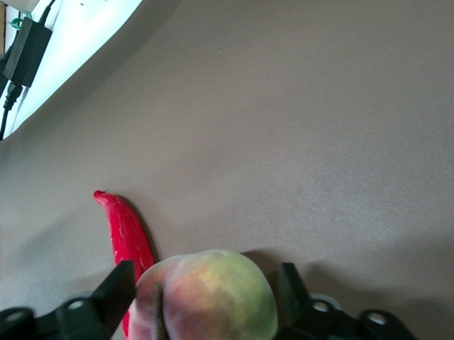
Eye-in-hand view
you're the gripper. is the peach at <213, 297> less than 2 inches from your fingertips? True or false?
True
